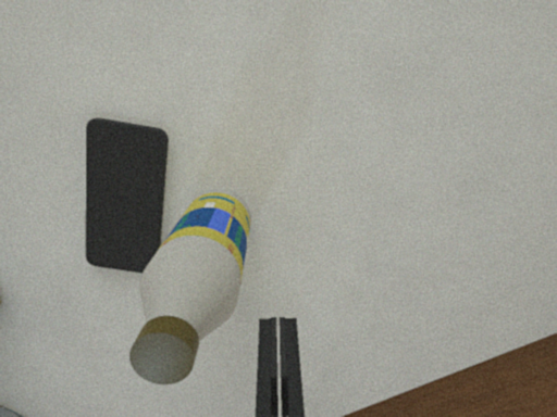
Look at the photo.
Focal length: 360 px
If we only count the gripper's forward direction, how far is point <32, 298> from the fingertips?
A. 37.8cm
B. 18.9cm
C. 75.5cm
B.
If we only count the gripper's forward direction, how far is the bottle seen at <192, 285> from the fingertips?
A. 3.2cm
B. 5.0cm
B.
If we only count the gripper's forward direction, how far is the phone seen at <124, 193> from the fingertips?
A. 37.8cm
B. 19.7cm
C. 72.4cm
B.
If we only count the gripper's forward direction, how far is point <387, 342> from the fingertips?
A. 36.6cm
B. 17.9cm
B.
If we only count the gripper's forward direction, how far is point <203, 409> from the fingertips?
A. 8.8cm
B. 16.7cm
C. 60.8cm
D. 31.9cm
B.
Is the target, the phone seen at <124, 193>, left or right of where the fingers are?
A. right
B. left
B.
